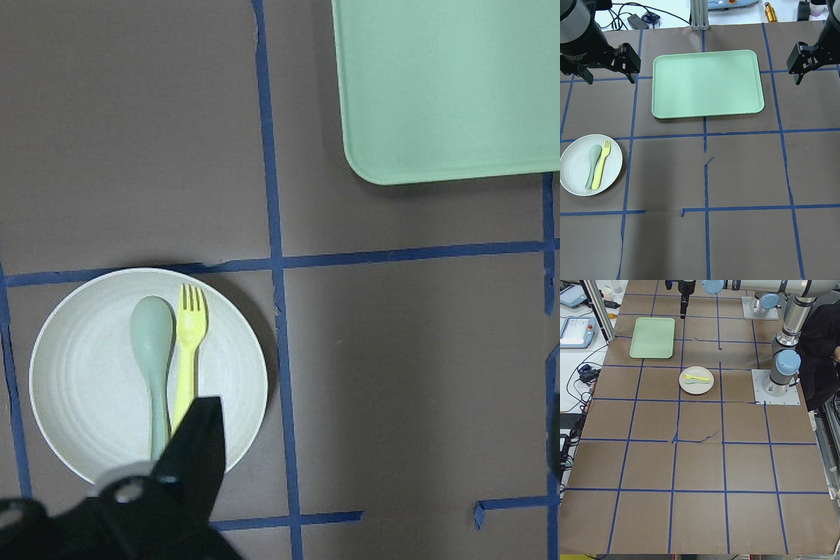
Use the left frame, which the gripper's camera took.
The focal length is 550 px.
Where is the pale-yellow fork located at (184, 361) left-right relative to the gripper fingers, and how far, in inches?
6.3 in left

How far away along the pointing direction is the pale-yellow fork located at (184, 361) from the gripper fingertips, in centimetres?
30.2 cm

